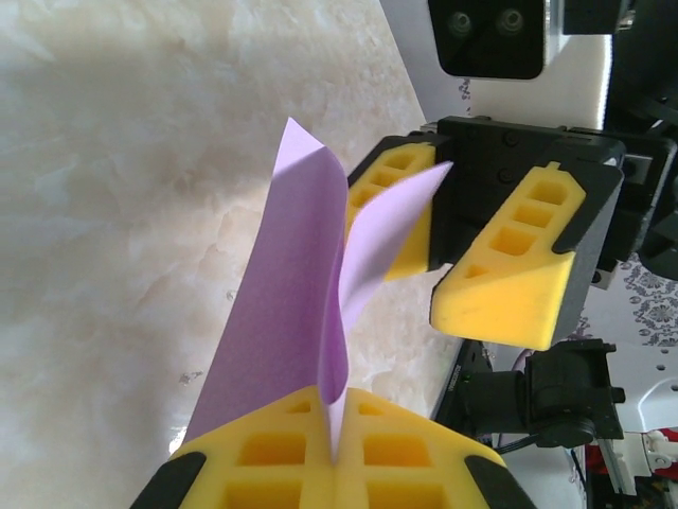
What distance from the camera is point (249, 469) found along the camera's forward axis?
60 millimetres

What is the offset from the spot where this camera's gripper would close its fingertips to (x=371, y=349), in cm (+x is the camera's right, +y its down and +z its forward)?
(3.2, 4.1, 24.9)

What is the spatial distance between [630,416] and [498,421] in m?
0.114

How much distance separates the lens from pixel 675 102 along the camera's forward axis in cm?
18.0

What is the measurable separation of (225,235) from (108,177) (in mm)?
70

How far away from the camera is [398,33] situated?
1.929 ft

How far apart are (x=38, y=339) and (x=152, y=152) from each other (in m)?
0.107

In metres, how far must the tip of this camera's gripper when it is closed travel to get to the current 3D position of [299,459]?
0.023

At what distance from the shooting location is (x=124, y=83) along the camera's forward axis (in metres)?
0.215

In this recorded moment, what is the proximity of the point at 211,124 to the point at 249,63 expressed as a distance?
7.3 cm

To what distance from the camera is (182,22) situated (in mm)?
256

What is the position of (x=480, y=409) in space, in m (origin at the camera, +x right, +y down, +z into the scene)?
(0.152, 0.155, 0.424)

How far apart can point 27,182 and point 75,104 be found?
0.155 feet

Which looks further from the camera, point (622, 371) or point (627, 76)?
point (622, 371)

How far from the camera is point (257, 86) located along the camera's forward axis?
30.1 cm

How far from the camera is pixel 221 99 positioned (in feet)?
0.881

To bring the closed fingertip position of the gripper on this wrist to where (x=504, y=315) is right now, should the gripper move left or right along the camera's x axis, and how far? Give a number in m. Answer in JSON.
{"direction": "right", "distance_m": 0.049}

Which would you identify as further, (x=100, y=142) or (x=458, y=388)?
(x=458, y=388)

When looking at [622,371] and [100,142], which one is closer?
[100,142]

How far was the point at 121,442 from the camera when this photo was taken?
0.576ft

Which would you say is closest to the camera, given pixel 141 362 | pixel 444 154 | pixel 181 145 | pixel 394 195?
pixel 394 195

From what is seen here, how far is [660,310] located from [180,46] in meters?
0.683

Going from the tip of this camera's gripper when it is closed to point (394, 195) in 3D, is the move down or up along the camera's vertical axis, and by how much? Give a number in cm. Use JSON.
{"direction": "up", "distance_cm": 5.2}

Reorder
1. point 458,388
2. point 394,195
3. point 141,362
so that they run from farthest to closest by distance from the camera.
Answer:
point 458,388 > point 141,362 > point 394,195

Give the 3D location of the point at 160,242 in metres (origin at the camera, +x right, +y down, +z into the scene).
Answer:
(-0.087, -0.008, 0.211)

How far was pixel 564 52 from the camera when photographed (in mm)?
148

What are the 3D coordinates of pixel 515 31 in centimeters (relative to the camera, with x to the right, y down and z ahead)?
(6.1, -7.6, 13.8)
